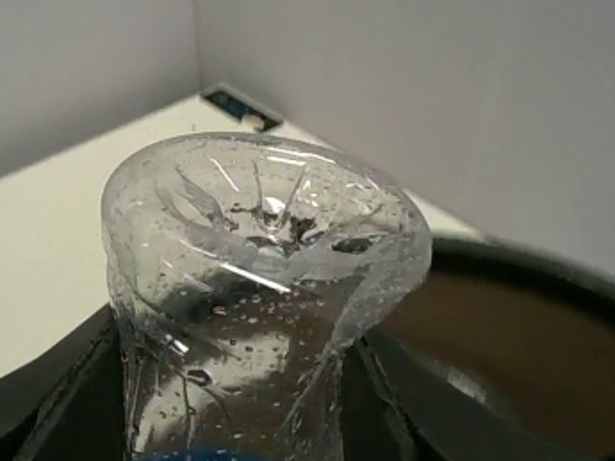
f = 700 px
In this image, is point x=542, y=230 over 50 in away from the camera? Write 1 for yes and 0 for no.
0
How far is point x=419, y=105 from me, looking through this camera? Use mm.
Maybe 607 mm.
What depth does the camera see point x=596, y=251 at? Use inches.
It's roughly 21.2 in from the lens.
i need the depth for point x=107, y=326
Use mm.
That's 123 mm.
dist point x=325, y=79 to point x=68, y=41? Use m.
Estimated: 0.262 m.
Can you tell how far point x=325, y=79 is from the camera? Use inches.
It's about 26.7 in away.
